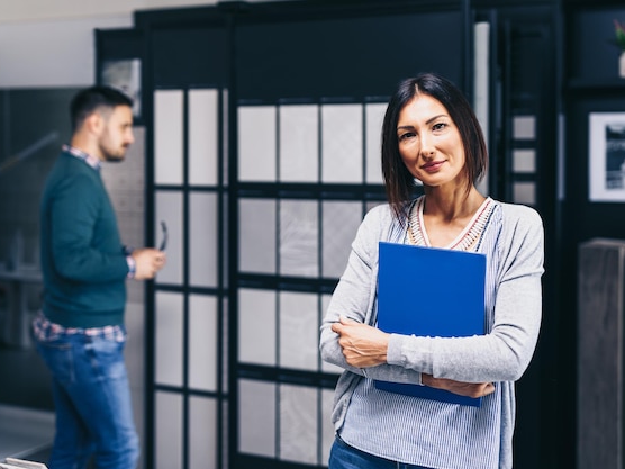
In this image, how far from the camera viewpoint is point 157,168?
348 cm

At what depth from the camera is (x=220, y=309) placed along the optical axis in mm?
3326

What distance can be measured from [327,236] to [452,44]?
0.82 metres

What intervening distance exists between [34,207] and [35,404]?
101 cm

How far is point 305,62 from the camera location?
3078 mm

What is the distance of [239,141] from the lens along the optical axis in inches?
127

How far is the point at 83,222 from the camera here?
9.57ft

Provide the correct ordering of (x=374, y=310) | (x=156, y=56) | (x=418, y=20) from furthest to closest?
(x=156, y=56)
(x=418, y=20)
(x=374, y=310)

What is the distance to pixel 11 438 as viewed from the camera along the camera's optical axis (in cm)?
420

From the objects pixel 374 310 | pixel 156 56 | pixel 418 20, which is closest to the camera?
pixel 374 310

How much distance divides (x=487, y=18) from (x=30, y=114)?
95.1 inches

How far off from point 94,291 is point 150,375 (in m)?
0.71

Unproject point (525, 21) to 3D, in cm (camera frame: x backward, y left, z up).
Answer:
(-305, -78, 78)

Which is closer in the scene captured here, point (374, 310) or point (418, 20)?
point (374, 310)

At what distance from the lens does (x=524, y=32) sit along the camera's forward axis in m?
3.04

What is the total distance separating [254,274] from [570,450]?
1.42 metres

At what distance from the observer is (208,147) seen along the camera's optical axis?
337 centimetres

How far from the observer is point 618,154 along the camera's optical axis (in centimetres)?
318

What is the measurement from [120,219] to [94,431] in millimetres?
1221

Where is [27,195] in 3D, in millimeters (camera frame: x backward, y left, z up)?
(-4297, 1468, 203)

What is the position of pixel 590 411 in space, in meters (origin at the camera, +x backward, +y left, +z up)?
(-3.01, -1.01, -0.64)

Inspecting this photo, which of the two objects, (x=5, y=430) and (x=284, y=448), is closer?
(x=284, y=448)
